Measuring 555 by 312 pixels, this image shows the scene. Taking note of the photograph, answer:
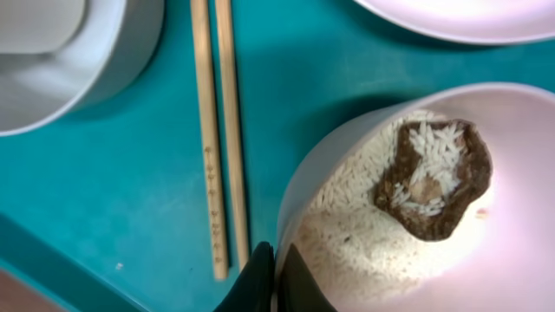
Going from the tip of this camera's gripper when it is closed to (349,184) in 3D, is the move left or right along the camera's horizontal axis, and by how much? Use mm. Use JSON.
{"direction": "right", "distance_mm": 31}

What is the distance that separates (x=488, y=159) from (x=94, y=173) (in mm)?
186

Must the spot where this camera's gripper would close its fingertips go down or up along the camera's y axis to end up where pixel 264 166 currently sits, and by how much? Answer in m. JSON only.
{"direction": "up", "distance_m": 0.029}

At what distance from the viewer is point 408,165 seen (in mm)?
110

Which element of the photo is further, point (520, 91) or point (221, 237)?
point (221, 237)

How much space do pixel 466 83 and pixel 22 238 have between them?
0.25 m

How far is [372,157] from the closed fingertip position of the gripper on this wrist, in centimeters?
5.4

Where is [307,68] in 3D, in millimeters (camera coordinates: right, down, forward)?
(15, -40, 130)

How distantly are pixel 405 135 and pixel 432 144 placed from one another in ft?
0.04

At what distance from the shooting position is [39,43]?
0.449ft

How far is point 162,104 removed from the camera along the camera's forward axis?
5.48 inches

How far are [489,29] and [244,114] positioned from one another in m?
0.11

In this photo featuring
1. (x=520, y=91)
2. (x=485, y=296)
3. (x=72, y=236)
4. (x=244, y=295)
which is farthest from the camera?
(x=72, y=236)

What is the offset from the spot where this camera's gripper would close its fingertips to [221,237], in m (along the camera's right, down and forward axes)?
(-0.027, 0.007, 0.049)

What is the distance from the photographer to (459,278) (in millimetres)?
128

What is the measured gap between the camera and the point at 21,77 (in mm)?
141

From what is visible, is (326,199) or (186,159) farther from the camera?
(186,159)

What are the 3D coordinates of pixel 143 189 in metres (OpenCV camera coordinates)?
(-0.070, 0.018, 0.150)

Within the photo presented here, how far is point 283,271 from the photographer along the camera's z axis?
74 mm

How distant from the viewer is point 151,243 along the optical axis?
15.6 cm

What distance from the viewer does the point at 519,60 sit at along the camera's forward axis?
0.399 ft

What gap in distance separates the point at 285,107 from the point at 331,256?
0.233 ft

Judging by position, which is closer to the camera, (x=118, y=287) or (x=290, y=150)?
(x=290, y=150)

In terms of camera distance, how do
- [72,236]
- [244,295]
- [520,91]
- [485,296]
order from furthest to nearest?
1. [72,236]
2. [485,296]
3. [520,91]
4. [244,295]

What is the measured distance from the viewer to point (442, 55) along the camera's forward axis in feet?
0.41

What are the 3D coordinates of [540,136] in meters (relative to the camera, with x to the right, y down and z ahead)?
(0.098, -0.007, 0.103)

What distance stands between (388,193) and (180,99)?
10.5cm
